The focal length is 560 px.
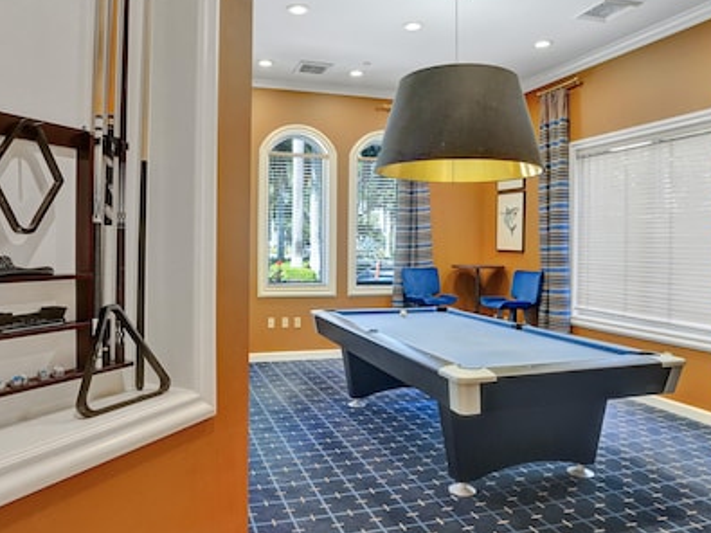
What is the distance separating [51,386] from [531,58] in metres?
5.29

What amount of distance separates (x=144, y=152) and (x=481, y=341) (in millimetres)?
2583

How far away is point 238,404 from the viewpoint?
191cm

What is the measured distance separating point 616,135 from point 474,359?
10.1 ft

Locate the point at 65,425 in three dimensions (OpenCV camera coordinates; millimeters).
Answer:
(-716, 392, 1341)

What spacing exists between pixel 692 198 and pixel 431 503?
3.29m

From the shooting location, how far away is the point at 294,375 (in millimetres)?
5518

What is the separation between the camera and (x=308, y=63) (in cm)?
547

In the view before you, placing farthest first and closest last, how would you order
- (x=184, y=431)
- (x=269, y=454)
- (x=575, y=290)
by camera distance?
1. (x=575, y=290)
2. (x=269, y=454)
3. (x=184, y=431)

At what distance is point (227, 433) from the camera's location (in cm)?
186

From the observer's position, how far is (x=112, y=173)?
5.23ft

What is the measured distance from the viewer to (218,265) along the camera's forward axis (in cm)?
180

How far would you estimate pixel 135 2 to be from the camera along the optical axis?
1680 millimetres

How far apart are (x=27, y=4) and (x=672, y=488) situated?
3.67 m

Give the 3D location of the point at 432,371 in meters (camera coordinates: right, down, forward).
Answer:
(0.36, 0.51, 2.81)

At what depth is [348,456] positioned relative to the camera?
11.5 feet

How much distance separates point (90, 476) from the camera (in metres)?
1.34

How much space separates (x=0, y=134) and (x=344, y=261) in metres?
5.18

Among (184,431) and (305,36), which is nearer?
(184,431)

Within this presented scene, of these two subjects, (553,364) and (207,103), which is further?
(553,364)

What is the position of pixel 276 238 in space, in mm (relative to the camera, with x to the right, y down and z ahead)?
(-903, -318, 6246)

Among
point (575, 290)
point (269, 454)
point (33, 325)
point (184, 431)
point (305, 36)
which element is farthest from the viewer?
point (575, 290)

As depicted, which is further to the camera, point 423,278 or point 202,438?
point 423,278
